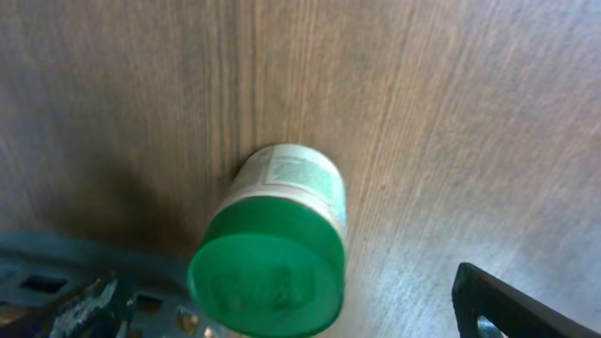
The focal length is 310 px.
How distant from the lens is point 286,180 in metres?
0.14

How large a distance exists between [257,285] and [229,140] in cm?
9.5

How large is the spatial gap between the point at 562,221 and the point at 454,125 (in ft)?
0.32

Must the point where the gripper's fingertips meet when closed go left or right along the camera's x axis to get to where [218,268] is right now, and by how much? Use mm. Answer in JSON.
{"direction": "left", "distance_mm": 32}

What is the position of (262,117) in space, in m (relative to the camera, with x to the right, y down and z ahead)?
(-0.021, -0.029, 0.178)

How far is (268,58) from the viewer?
0.528ft

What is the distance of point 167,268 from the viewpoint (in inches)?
9.10

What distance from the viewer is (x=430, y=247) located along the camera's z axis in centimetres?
20.9

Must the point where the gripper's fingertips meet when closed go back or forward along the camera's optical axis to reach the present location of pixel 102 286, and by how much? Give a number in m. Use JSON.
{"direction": "back", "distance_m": 0.018}

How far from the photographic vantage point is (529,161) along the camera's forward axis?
17.0 centimetres

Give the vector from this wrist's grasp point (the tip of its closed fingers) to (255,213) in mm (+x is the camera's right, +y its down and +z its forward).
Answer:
(-17, -17, 27)

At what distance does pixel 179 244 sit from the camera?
237mm

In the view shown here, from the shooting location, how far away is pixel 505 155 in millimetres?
170

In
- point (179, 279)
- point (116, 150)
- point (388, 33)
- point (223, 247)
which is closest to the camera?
point (223, 247)

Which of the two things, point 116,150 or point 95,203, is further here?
point 95,203

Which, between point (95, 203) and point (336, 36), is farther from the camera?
point (95, 203)

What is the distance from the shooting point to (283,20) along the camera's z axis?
151mm

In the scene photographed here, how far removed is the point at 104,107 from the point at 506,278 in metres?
0.29

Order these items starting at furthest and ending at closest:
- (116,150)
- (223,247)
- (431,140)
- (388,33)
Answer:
1. (116,150)
2. (431,140)
3. (388,33)
4. (223,247)

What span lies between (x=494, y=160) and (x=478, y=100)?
3.8cm

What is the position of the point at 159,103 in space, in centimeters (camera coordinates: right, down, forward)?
(-8.3, -3.8, 18.1)

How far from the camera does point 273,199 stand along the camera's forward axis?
0.422 feet

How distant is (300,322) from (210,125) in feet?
0.39

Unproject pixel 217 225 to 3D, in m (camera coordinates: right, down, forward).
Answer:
(-0.033, 0.024, 0.124)

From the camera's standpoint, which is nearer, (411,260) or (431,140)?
(431,140)

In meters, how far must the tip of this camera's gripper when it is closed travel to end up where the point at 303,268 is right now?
0.02

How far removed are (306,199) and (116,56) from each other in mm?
136
